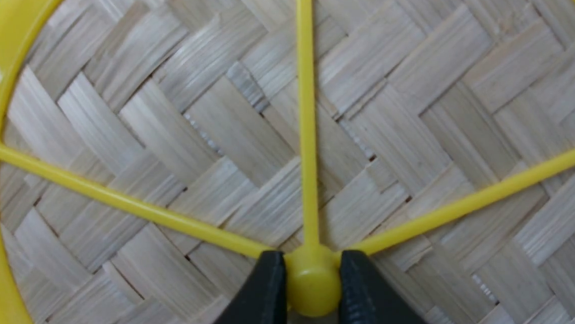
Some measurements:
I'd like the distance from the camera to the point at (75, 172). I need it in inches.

roughly 5.0 inches

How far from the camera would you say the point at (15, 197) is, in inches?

roughly 5.1 inches

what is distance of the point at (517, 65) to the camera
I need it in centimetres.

roughly 11.9 centimetres

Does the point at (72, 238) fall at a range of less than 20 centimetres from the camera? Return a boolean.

true

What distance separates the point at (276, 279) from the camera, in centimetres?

roughly 9.8 centimetres

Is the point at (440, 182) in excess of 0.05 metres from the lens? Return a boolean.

true

